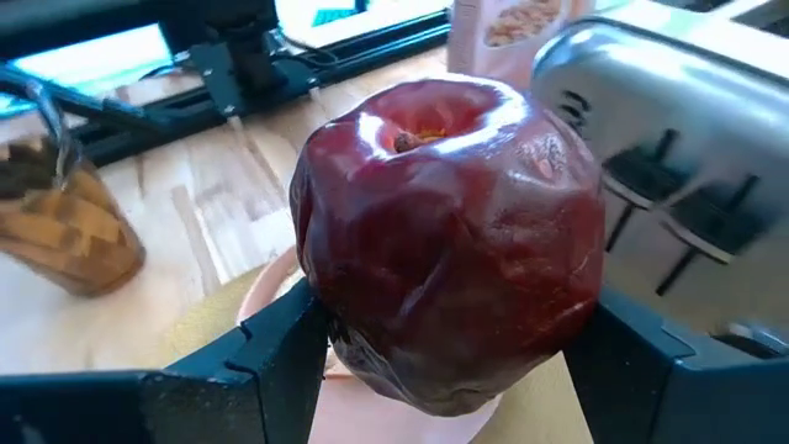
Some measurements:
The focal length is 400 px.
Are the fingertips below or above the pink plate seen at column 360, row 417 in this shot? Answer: above
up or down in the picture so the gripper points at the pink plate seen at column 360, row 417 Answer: down
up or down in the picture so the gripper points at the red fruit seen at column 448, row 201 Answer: up
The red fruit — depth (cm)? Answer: 6.2
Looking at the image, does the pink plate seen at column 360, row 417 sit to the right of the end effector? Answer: no
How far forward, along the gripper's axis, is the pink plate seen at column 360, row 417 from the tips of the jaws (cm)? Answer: 10.0
